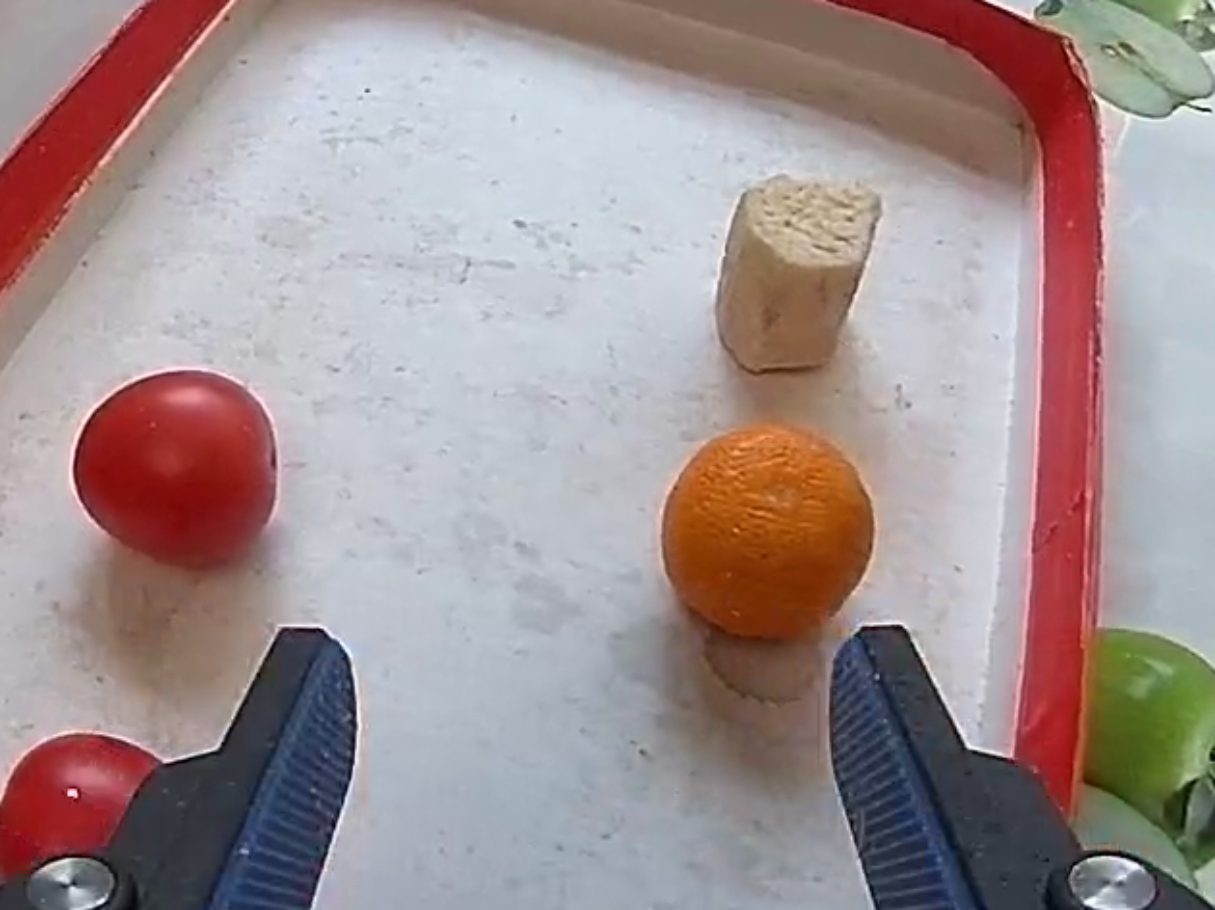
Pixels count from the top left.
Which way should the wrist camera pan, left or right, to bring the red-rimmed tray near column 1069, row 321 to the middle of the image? Right
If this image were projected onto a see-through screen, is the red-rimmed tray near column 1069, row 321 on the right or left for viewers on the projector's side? Right
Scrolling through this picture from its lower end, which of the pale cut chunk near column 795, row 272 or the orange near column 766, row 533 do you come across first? The orange
